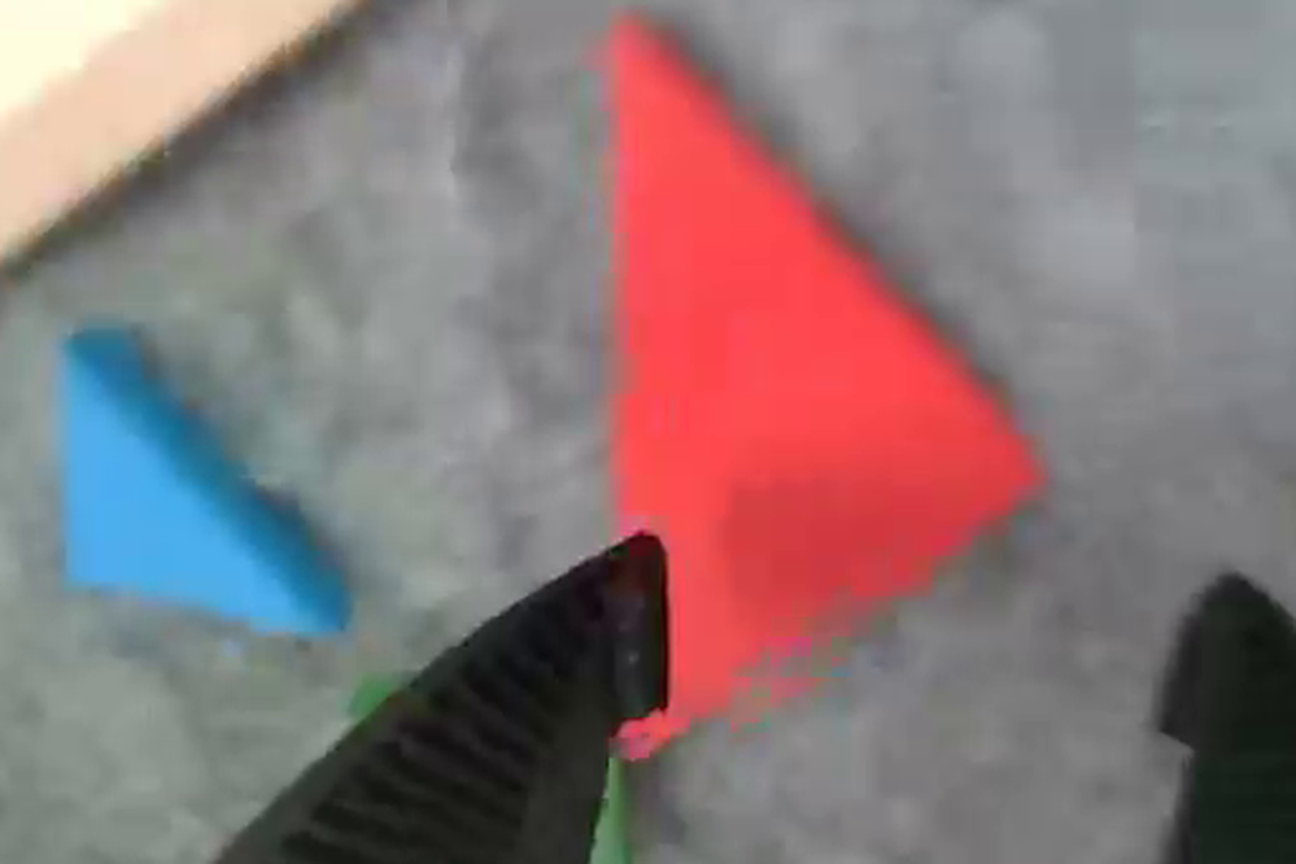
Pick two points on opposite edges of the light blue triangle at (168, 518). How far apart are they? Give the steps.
Real span ≈ 2.3 cm
Opposite edges: (95, 587), (233, 457)
Span in the image = √((233 - 95)² + (587 - 457)²) = 190 px
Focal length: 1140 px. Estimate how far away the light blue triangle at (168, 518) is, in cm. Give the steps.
Depth = focal length · real span / span in the image = 1140 · 2.3 / 190 = 13.8 cm
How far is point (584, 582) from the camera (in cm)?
11.4
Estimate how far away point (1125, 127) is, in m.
0.13
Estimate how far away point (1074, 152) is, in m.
0.13
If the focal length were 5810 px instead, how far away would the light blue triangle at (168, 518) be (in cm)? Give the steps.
Depth = focal length · real span / span in the image = 5810 · 2.3 / 190 = 70.3 cm
